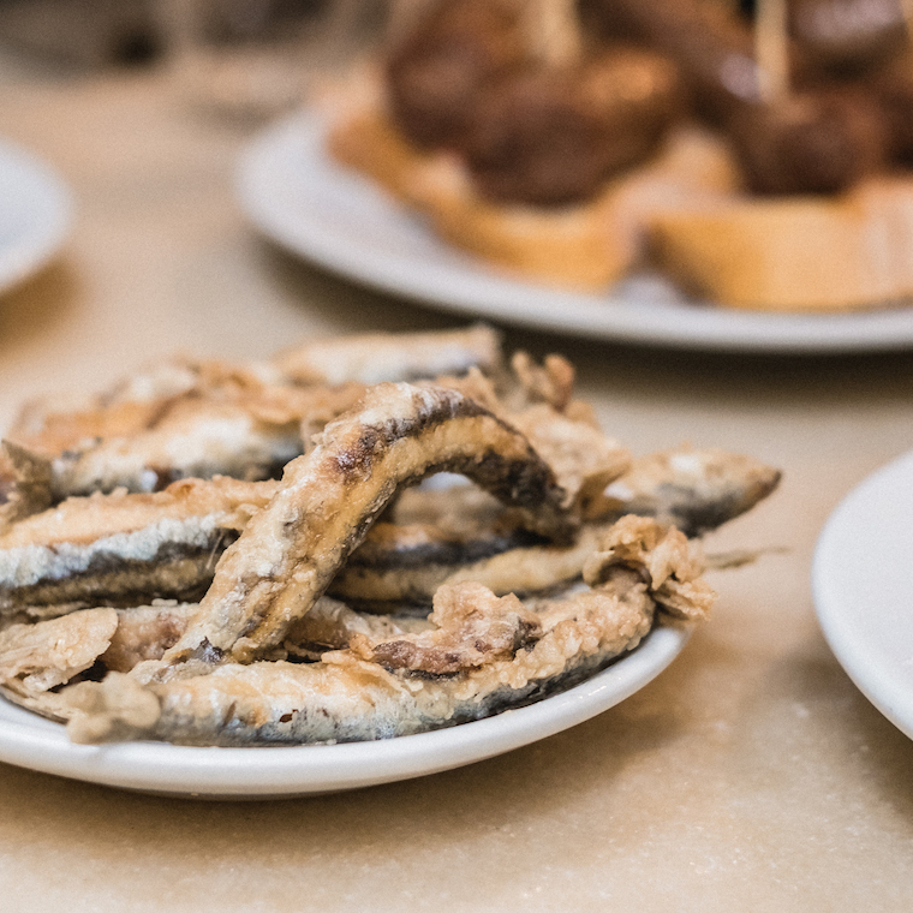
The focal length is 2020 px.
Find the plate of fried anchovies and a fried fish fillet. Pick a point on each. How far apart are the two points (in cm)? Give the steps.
Plate of fried anchovies: at (268, 572), depth ≈ 36.4 cm
Fried fish fillet: at (375, 667), depth ≈ 36.3 cm
Difference across the image ≈ 2.6 cm
Depth difference = 36.4 - 36.3 = 0.1 cm
Distance = √(difference across the image² + depth difference²) = √(2.6² + 0.1²) = 2.6 cm
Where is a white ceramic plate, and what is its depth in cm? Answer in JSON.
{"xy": [130, 767], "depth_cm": 34.6}
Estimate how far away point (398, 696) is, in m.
0.360
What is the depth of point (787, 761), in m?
0.411
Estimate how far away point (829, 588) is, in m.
0.406
